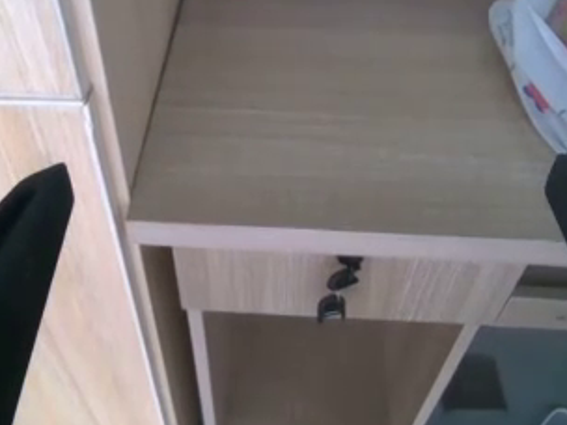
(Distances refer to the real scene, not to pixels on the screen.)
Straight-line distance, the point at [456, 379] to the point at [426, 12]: 72cm.
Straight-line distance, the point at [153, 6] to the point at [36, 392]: 43cm.
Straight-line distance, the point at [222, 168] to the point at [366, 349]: 59cm.
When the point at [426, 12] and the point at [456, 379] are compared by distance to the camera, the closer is the point at [426, 12].
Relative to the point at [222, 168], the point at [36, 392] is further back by 17cm.
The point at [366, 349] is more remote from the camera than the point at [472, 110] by 44cm.
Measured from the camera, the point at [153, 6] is 50cm away.
